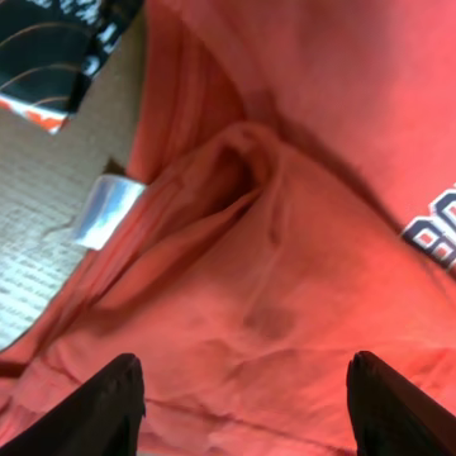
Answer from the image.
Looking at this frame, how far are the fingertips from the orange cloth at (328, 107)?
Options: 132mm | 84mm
132mm
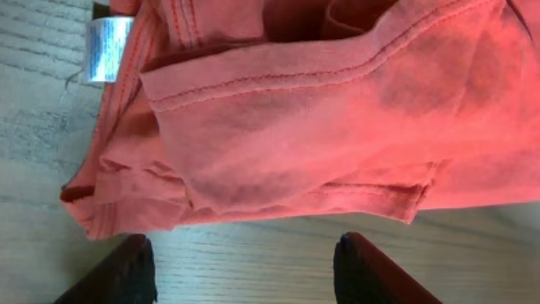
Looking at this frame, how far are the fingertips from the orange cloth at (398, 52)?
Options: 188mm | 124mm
124mm
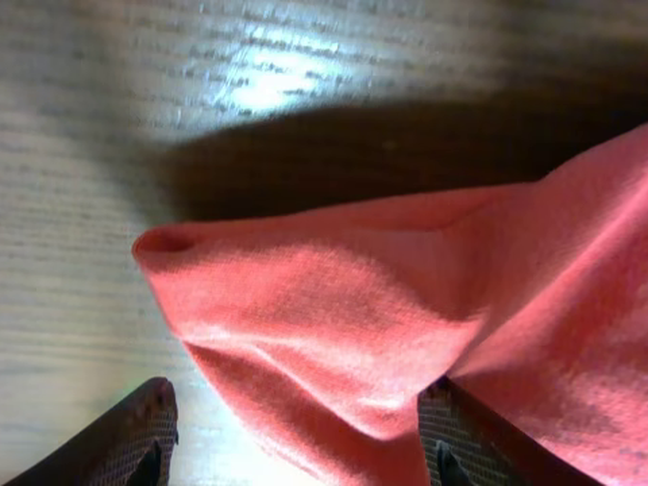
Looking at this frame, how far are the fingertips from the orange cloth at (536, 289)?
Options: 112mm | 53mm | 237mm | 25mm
53mm
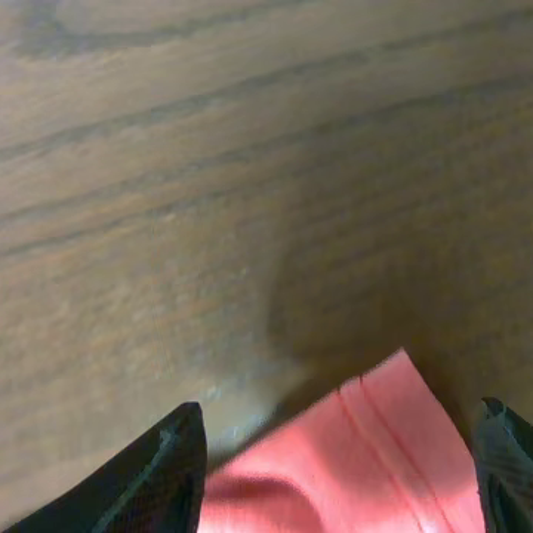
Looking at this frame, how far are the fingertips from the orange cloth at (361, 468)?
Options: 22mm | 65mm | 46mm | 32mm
32mm
